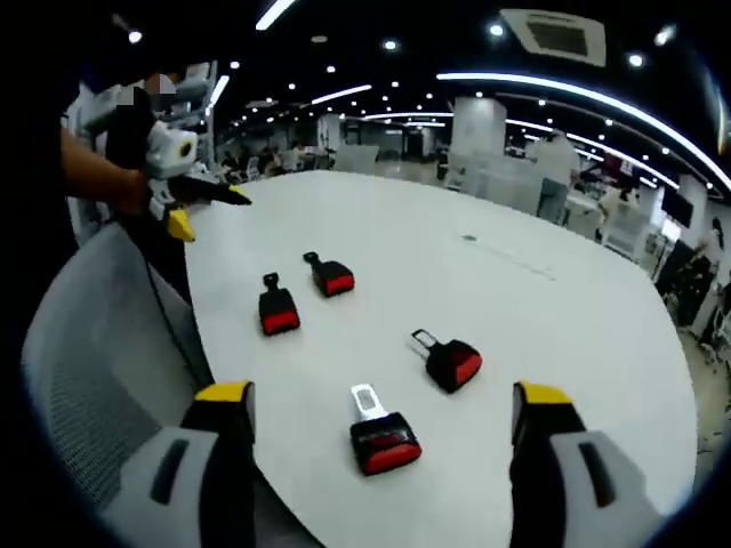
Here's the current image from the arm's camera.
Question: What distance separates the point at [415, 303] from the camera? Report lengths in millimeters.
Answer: 372

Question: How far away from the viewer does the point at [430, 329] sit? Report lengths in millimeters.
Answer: 316

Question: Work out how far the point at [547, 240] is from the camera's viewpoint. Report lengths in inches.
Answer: 25.2

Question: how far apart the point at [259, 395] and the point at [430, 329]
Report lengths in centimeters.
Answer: 23.0

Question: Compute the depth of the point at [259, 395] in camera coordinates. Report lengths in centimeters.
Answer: 22.1

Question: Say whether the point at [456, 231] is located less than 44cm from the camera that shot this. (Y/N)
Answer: N

